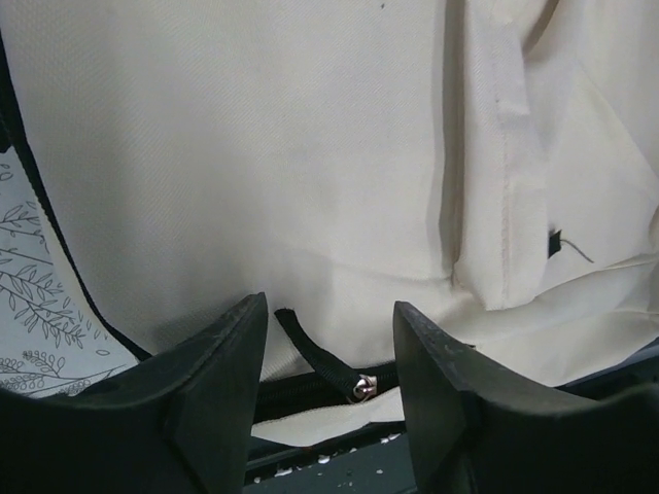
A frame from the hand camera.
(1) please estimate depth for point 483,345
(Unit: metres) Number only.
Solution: 0.235
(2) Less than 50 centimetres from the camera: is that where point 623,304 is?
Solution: Yes
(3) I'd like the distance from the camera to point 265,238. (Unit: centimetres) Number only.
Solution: 16.5
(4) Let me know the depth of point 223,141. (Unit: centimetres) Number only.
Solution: 15.2
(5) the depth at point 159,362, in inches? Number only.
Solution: 3.5
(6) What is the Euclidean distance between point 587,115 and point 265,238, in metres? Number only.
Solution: 0.189
